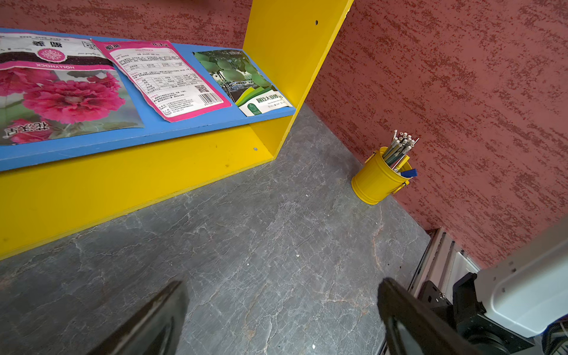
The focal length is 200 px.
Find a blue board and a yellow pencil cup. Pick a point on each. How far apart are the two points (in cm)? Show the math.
Blue board: pixel (68, 144), depth ≈ 18.7 cm
Yellow pencil cup: pixel (375, 181), depth ≈ 48.9 cm
Offset in the image plane ≈ 43.3 cm
Depth offset = 48.9 − 18.7 = 30.2 cm
Total distance = √(offset in the image plane² + depth offset²) = √(43.3² + 30.2²) = 52.8 cm
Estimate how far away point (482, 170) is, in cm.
49.0
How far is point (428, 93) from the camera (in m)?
0.519
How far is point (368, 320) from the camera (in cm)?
35.2
